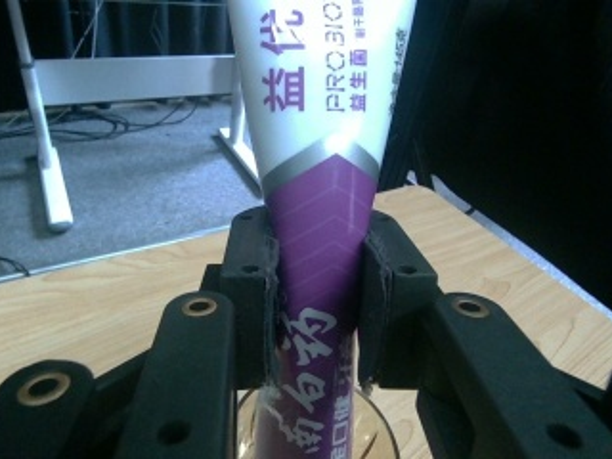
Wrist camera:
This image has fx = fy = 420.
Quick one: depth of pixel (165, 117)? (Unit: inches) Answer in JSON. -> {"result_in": 74.7}
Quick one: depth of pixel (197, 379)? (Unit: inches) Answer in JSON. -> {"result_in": 2.2}
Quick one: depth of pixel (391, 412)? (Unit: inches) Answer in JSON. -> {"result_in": 12.2}
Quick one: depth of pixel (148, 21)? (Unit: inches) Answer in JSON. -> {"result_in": 64.1}
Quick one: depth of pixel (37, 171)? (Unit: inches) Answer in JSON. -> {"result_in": 55.2}
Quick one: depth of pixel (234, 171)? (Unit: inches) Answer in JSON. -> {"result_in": 64.7}
